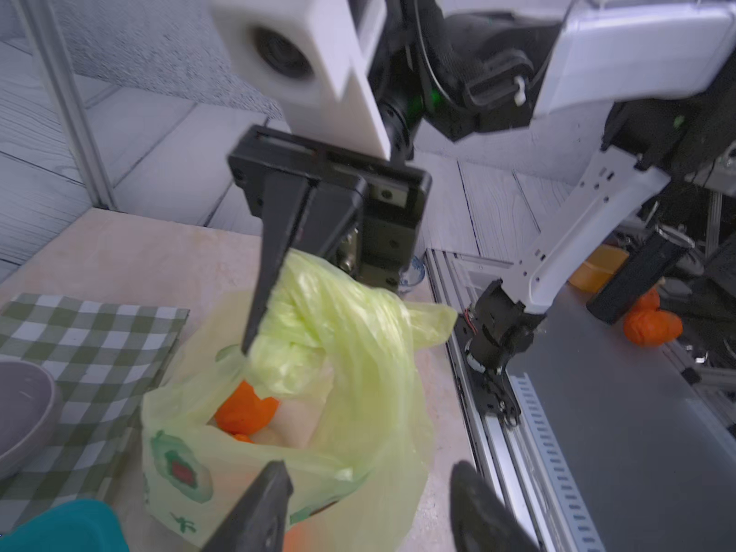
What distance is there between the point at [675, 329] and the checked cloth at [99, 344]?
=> about 102.6 centimeters
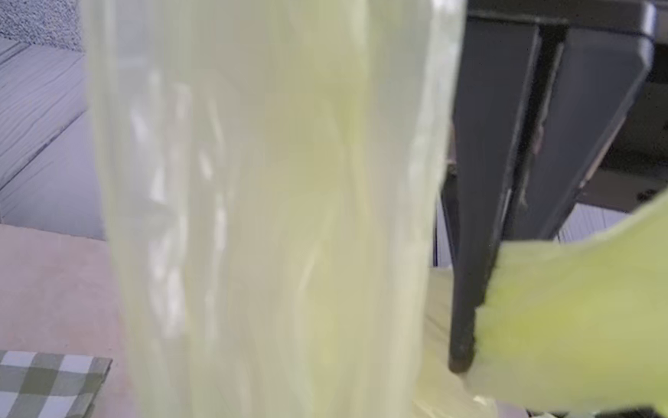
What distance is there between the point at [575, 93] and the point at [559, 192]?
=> about 2.2 centimeters
